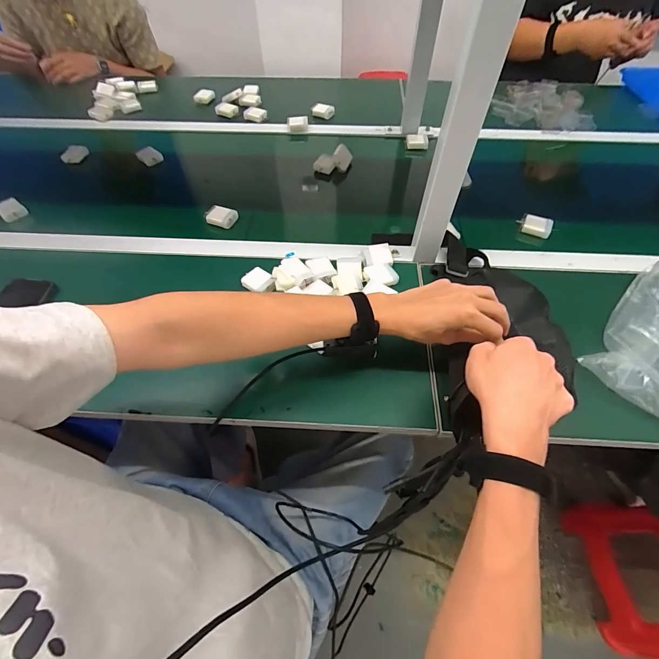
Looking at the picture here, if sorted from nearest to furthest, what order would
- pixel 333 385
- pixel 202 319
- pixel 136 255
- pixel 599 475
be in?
pixel 202 319 < pixel 333 385 < pixel 136 255 < pixel 599 475

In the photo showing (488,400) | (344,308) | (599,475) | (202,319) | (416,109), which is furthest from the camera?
(599,475)

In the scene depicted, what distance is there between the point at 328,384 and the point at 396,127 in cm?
72.9

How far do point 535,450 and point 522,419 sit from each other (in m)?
0.025

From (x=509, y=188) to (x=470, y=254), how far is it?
124.4cm

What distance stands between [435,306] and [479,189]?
1502 millimetres

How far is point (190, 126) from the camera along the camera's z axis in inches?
35.53

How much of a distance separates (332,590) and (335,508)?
0.364 feet

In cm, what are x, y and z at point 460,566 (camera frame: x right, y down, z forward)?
(10.1, 18.2, 26.3)

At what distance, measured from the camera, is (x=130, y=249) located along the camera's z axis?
0.636 metres

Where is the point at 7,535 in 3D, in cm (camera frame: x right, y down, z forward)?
(-20.9, 13.3, 22.2)

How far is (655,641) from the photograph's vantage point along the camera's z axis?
0.782 metres

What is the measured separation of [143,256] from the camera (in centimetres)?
62.8

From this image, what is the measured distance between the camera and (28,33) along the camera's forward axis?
3.748 ft

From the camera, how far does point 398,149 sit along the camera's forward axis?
0.845 metres

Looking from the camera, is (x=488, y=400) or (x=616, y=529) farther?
(x=616, y=529)

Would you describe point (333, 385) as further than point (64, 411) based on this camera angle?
Yes

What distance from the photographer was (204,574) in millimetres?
378

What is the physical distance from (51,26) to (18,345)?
1.517 m

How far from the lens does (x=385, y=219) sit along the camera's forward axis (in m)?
0.727

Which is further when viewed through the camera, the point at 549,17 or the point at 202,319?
the point at 549,17

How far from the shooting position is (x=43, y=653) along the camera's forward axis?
0.592 ft

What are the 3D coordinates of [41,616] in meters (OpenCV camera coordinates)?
(-0.163, 0.163, 0.194)
